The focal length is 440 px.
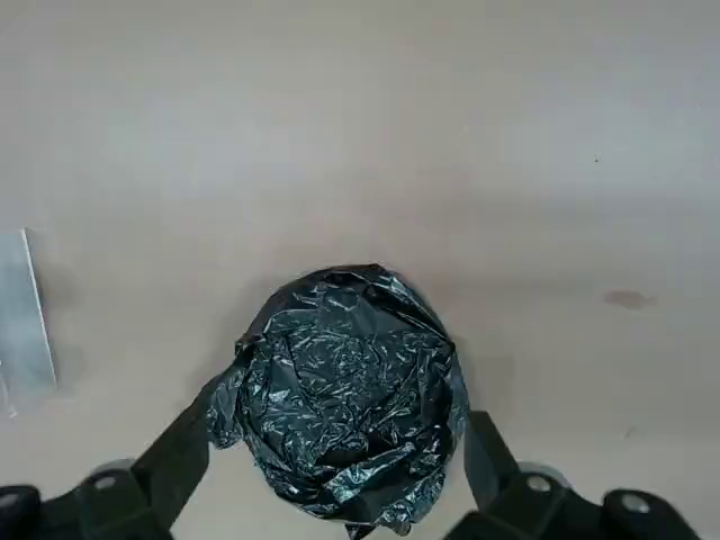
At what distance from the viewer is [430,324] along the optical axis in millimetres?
579

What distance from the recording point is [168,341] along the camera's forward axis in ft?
1.996

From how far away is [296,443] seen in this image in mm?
630

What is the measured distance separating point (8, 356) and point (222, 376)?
1.004 ft

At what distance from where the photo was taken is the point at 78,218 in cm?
57.1

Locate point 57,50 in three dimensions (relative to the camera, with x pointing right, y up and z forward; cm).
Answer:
(-36.9, 27.5, 52.6)

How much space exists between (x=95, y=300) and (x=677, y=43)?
81.0 centimetres

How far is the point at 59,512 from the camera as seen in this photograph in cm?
9.8

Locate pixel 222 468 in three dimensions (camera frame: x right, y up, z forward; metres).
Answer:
(-0.210, -0.290, 0.653)

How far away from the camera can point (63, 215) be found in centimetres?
57.0

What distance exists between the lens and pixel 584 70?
52.3 centimetres

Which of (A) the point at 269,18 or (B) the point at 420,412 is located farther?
(B) the point at 420,412

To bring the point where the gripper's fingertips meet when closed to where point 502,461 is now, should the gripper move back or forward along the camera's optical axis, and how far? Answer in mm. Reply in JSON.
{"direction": "back", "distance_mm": 49}

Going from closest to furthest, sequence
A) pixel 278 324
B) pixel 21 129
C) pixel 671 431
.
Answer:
pixel 278 324
pixel 21 129
pixel 671 431

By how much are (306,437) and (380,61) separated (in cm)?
51.3

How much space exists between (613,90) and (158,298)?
64.4cm

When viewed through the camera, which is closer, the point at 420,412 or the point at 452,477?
the point at 420,412

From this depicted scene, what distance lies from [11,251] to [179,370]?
26.9 cm

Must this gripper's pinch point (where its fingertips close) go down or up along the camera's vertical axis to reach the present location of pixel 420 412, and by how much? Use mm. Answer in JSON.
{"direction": "down", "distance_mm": 141}

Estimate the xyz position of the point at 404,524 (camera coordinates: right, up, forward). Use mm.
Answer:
(58, -337, 588)

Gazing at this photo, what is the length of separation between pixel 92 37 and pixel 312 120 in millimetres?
281

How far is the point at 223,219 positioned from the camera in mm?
569

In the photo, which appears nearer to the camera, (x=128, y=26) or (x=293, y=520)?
(x=128, y=26)

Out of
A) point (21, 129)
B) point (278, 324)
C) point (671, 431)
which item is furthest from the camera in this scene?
point (671, 431)

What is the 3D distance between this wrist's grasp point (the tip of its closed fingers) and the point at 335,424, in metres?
0.494

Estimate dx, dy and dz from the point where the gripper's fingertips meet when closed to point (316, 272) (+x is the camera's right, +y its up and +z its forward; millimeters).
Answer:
(-51, 55, 415)

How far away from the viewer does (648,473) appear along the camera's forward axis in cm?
64.8
